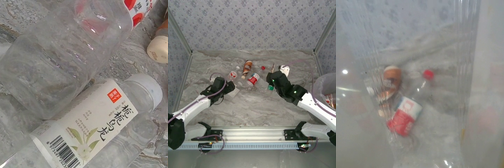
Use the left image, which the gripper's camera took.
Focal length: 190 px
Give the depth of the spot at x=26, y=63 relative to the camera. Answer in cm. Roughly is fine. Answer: ~13 centimetres.
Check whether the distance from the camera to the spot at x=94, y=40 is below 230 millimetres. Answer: Yep.
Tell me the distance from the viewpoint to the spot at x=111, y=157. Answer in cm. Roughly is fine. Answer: ~21 centimetres.
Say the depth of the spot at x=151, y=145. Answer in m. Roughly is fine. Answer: ~0.23 metres.
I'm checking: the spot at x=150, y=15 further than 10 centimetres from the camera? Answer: Yep.
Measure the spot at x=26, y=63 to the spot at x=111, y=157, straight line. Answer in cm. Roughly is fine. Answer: ~14 centimetres.
